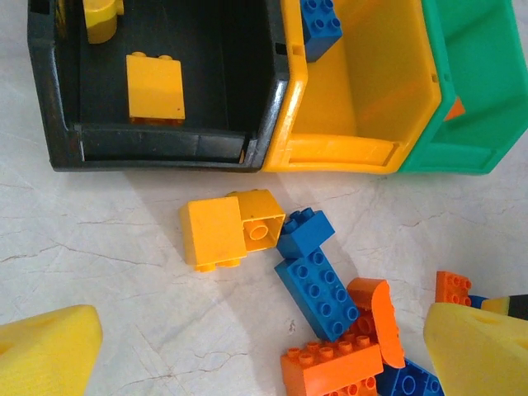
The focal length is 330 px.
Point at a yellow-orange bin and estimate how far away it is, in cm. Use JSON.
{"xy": [358, 107], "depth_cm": 28.8}
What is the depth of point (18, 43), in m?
0.20
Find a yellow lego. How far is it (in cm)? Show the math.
Position in the image: (153, 77)
Endpoints: (128, 90), (183, 87)
Size in pixels = √((183 − 128)² + (90 − 87)²) = 55 px
True size ≈ 3.1 cm
Distance = focal length × true size / size in pixels = 330 × 3.1 / 55 = 18.6 cm
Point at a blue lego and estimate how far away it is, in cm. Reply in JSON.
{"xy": [322, 25], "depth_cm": 24.1}
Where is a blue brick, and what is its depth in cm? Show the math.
Position in the image: (310, 280)
Endpoints: (297, 259), (343, 332)
Size in pixels = √((343 − 297)² + (332 − 259)²) = 86 px
True size ≈ 6.2 cm
Distance = focal length × true size / size in pixels = 330 × 6.2 / 86 = 23.8 cm
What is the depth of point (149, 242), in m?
0.21
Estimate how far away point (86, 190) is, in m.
0.20
